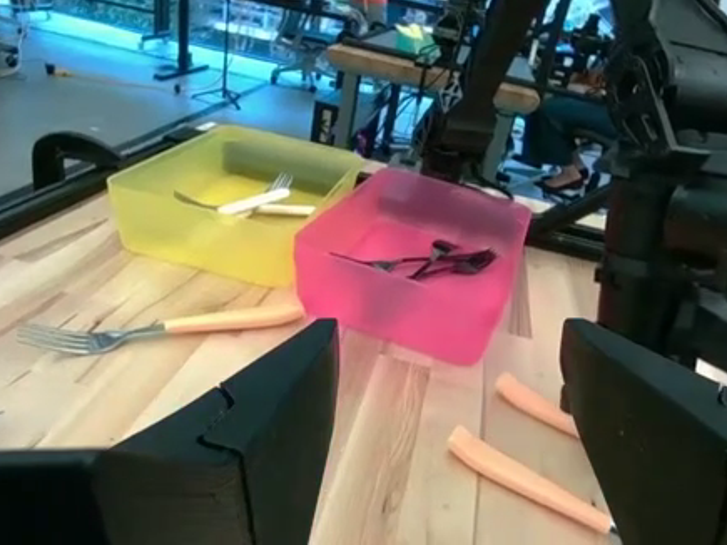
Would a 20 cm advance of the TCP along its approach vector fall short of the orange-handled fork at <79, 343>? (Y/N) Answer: Y.
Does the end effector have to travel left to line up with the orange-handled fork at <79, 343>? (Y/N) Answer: Y.
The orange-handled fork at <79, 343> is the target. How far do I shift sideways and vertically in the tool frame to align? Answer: 24.2 cm left, then 14.0 cm down.
